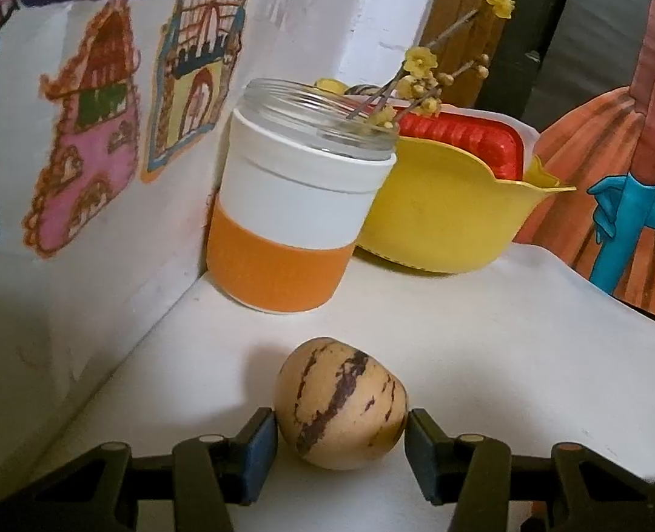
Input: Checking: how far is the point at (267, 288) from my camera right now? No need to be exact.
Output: 22 cm
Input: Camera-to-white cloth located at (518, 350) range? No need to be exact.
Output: 28 cm
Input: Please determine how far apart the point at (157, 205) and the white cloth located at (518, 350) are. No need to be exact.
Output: 24 cm
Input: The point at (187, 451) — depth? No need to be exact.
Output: 9 cm
